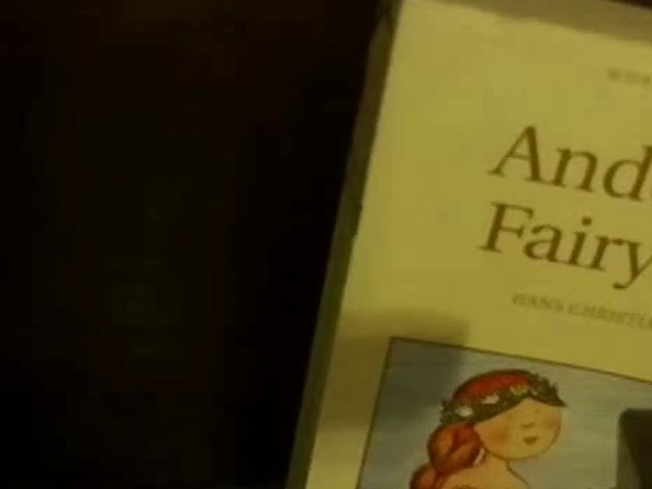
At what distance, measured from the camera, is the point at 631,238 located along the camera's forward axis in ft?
0.602

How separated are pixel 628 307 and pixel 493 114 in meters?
0.048

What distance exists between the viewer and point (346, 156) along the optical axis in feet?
0.716

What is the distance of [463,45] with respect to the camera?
16.7 centimetres

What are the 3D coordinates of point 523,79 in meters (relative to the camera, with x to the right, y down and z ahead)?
(0.032, -0.027, 0.169)

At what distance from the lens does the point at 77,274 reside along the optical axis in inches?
9.34

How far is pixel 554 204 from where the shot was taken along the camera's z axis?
0.596 ft

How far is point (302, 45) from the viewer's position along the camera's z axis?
8.02 inches

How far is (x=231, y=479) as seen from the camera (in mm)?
278

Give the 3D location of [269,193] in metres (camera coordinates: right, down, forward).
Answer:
(-0.011, -0.010, 0.224)

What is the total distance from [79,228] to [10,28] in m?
0.044

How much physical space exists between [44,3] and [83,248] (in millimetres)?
54

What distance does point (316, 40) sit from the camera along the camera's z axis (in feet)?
0.666

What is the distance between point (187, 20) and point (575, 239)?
82mm

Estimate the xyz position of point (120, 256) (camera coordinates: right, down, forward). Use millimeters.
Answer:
(-44, 3, 234)

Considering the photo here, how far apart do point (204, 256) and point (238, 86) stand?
4.3cm

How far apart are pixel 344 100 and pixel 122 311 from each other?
0.074 meters

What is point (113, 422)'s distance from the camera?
26.4cm
